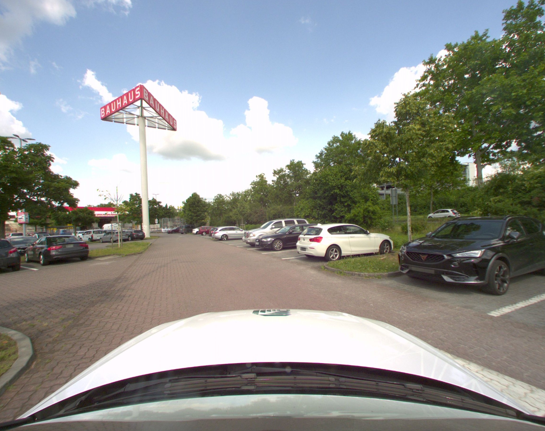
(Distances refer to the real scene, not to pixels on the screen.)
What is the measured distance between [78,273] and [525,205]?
1873cm

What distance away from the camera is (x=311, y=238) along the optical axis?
8.80m

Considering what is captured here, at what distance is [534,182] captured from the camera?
10.2m

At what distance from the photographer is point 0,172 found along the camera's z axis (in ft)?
36.8

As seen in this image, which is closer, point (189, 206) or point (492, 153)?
point (492, 153)

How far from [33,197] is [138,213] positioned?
82.4ft

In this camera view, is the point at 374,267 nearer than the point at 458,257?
No

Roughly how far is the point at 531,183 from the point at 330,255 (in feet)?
31.6

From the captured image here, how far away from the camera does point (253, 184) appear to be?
5835cm

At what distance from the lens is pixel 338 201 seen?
20173mm

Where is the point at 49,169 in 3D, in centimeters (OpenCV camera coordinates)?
(-1336, -273, 1358)

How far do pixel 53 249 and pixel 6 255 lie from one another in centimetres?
159

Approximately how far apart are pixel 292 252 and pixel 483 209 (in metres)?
9.72

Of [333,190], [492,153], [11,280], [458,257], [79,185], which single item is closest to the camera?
[458,257]

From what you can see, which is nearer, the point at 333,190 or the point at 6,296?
the point at 6,296

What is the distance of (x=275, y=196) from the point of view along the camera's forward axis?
47.0m

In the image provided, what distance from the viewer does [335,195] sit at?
66.9ft

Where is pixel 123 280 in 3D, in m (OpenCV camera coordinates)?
(-4.50, 1.95, 6.82)

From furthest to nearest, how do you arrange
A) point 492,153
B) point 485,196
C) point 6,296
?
point 492,153 → point 485,196 → point 6,296

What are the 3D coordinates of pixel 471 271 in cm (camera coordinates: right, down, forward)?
(375, 105, 439)

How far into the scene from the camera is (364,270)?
6.60m

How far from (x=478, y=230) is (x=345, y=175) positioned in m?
15.0

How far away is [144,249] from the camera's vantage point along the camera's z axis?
15.6 meters
